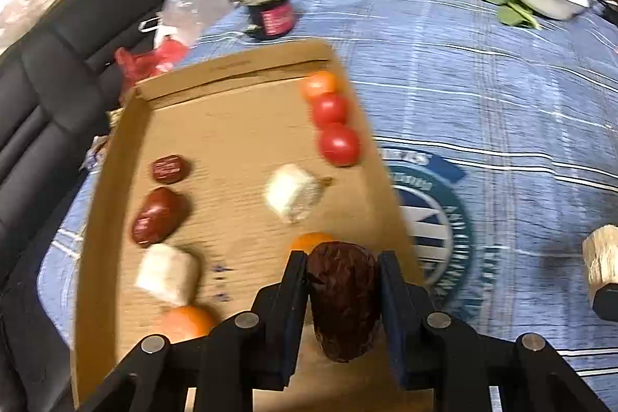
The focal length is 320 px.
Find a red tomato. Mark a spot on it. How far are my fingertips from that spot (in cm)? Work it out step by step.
Where the fingertips would meet: at (341, 261), depth ≈ 13.1 cm
Red tomato: at (338, 142), depth ≈ 21.6 cm
Ahead = object depth - fingertip depth = 21.6 - 13.1 = 8.5 cm
Right of the fingertips ≈ -0.2 cm
Down from the fingertips ≈ -6.0 cm
Total distance = √(ahead² + right² + down²) = √(8.5² + (-0.2)² + (-6.0)²) = 10.4 cm
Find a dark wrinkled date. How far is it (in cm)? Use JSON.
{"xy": [344, 292], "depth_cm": 10.1}
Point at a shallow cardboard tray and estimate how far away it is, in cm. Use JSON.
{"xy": [235, 114], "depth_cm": 27.4}
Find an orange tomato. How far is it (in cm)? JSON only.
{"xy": [319, 83], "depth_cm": 25.5}
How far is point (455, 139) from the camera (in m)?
0.25
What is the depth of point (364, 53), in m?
0.32
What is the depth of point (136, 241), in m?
0.18
